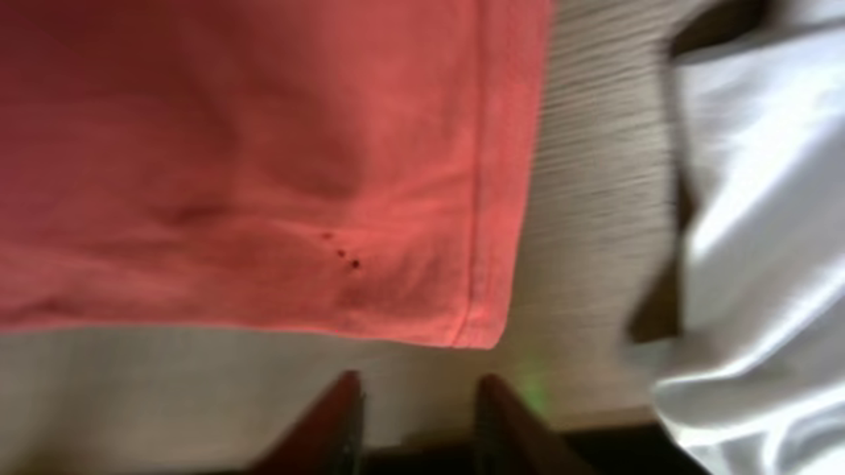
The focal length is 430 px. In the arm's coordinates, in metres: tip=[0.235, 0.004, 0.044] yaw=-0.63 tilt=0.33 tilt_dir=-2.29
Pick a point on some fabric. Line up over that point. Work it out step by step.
Fabric: at (266, 160)
Where the gripper would land: (424, 222)
Gap right in the picture ≈ -0.045 m
Gap up in the picture ≈ 0.021 m
Picture right, in the arm's axes = (cos(yaw), sin(yaw)) = (cos(-0.63), sin(-0.63)) = (0.808, -0.589)
Picture up, in the arm's axes = (-sin(yaw), cos(yaw)) = (0.589, 0.808)
Move = gap right × picture right + gap up × picture up = -0.045 × (0.808, -0.589) + 0.021 × (0.589, 0.808) = (-0.024, 0.043) m
Target = tip + move = (0.235, 0.004) + (-0.024, 0.043) = (0.211, 0.047) m
Distance to move = √((-0.024)² + 0.043²) = 0.049 m
Lined up to begin with (within 0.02 m)? 0.049 ≥ 0.02, so no
